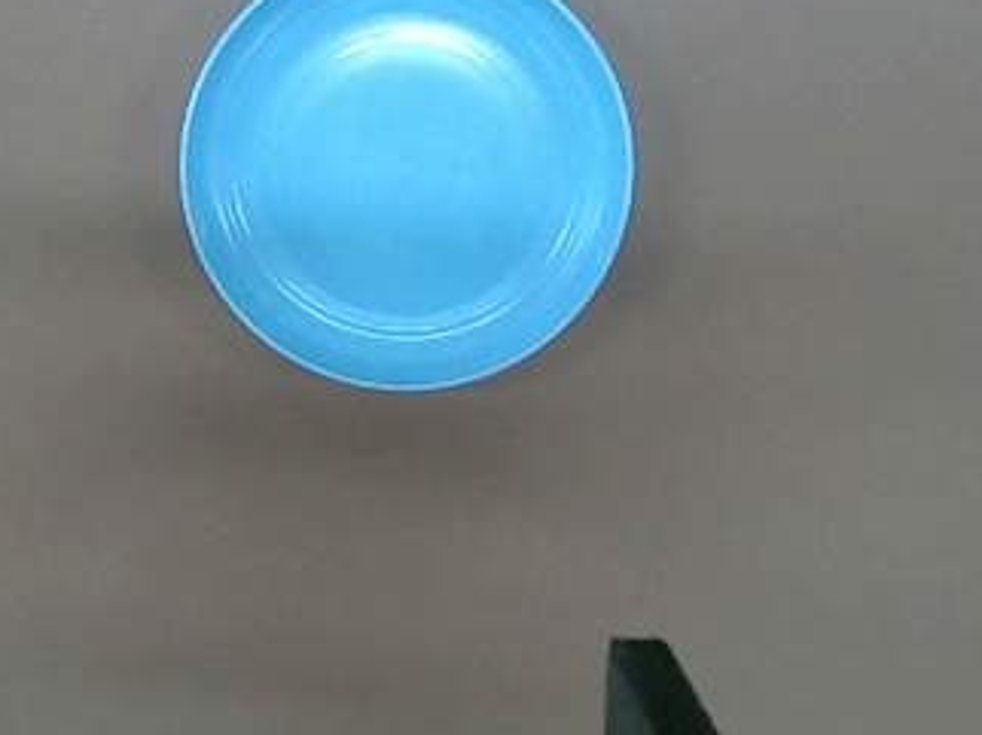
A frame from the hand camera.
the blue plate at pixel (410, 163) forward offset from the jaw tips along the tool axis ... 375 mm.
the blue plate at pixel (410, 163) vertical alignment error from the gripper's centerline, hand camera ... 54 mm up.
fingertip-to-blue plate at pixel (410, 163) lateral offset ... 43 mm right.
